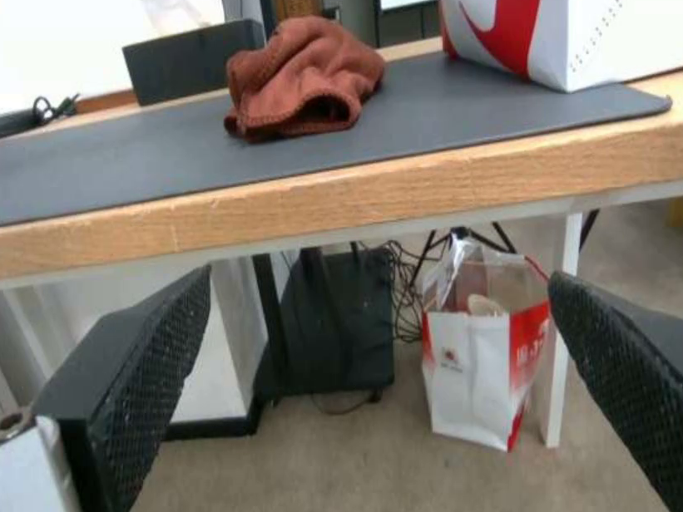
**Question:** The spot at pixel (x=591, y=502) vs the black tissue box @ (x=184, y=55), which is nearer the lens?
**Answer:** That would be the black tissue box @ (x=184, y=55).

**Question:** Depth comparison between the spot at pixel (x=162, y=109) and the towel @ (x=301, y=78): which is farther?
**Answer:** The spot at pixel (x=162, y=109) is further.

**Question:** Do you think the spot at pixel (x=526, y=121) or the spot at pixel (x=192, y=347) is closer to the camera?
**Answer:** The spot at pixel (x=192, y=347), by the look of it.

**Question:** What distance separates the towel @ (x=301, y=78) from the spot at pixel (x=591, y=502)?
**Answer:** Just about 92.0 centimeters.

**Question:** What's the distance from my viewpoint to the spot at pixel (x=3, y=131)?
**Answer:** Close to 73.5 centimeters.

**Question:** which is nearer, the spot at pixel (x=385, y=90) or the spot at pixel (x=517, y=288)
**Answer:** It's the spot at pixel (x=385, y=90).

